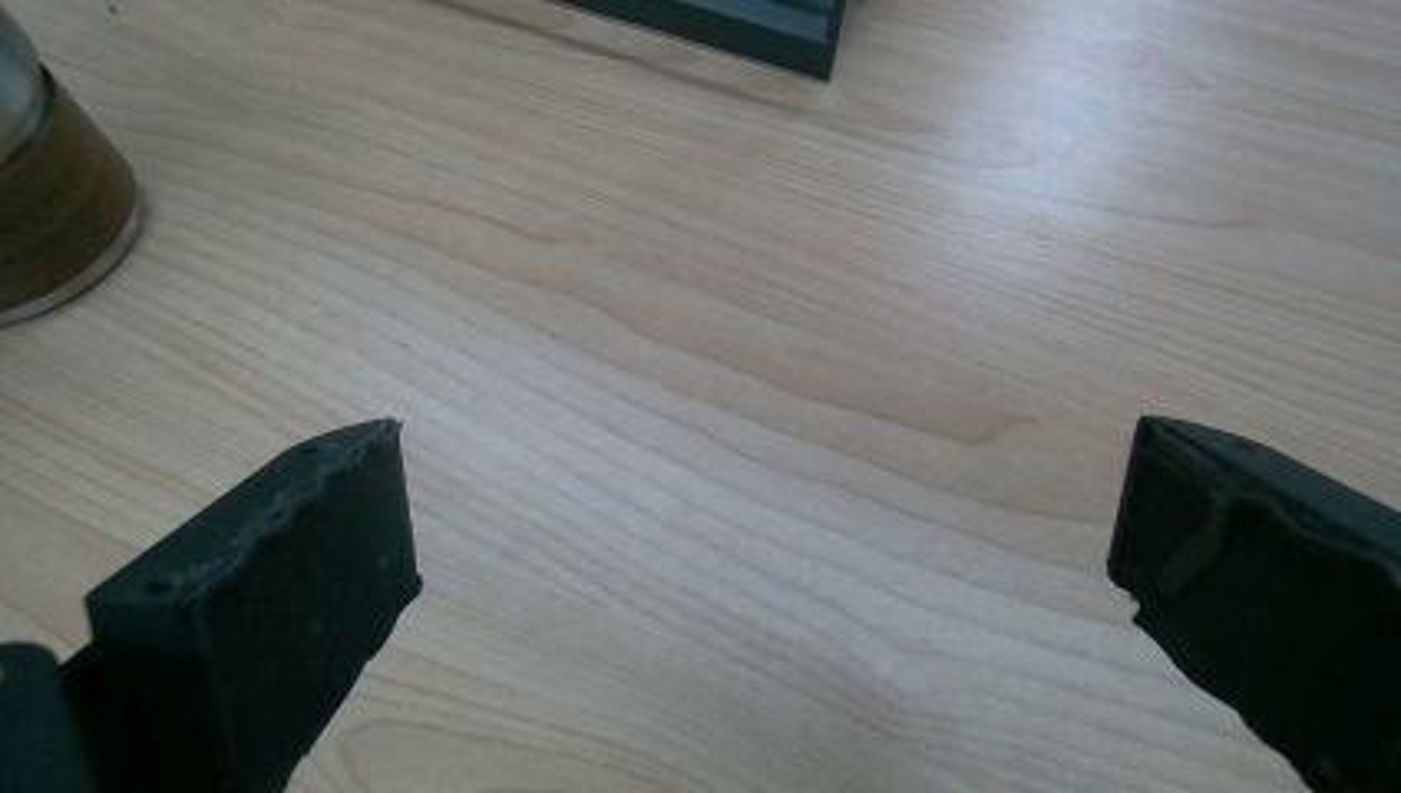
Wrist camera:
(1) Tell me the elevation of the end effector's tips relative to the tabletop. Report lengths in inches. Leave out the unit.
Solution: 2.2
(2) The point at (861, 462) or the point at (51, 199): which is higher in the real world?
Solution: point at (51, 199)
